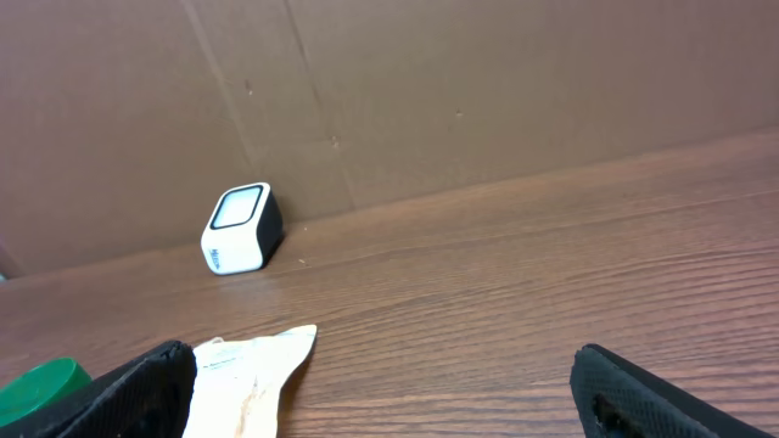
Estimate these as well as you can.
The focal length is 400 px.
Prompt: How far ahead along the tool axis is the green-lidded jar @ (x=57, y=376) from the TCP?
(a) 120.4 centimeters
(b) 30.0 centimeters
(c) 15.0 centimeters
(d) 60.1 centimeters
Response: (c) 15.0 centimeters

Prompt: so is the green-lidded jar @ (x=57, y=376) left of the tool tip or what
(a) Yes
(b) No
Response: (a) Yes

